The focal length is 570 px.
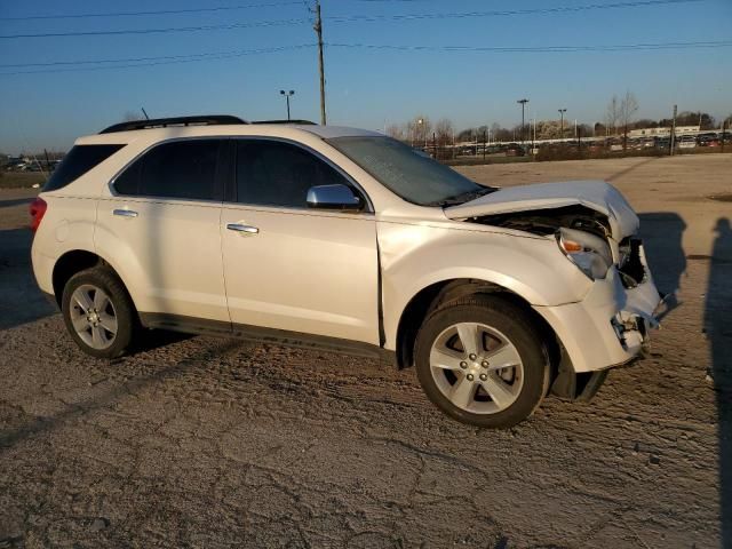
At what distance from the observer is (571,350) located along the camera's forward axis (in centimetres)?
318

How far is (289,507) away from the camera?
2715 millimetres

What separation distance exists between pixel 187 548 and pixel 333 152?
2.52 m

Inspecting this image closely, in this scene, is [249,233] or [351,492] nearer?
[351,492]

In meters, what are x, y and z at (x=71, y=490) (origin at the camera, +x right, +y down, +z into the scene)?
(-1.50, 1.10, 2.91)

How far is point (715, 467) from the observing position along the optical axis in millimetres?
2871

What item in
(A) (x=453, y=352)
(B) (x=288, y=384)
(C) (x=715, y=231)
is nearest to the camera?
(A) (x=453, y=352)

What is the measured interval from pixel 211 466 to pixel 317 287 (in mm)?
1276

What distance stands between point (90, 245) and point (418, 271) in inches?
109

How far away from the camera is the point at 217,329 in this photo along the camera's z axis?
428cm

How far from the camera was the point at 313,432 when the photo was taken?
342 centimetres

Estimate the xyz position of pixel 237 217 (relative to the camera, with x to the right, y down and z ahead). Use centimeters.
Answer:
(-90, -40, 402)

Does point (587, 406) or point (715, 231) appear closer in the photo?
point (587, 406)

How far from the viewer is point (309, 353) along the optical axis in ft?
15.6

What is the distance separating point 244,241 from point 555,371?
2200mm

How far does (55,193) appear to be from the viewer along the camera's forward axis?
189 inches

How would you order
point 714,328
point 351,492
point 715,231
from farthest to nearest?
point 715,231 → point 714,328 → point 351,492

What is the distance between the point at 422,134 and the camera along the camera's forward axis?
76.6 meters

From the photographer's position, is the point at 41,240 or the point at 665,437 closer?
the point at 665,437

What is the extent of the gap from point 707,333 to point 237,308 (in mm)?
3854

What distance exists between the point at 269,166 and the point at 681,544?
323 centimetres

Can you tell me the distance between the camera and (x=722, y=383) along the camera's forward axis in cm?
382

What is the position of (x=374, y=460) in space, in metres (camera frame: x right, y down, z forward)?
(0.05, 1.01, 3.10)
